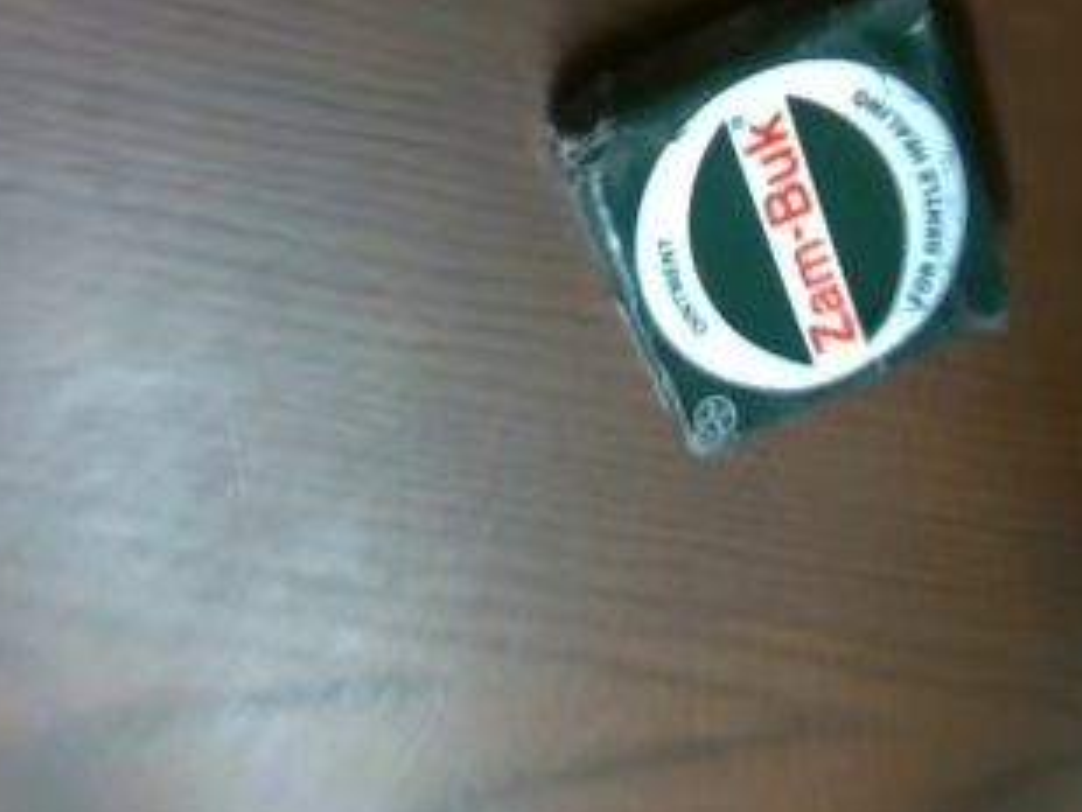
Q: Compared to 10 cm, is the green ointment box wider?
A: no
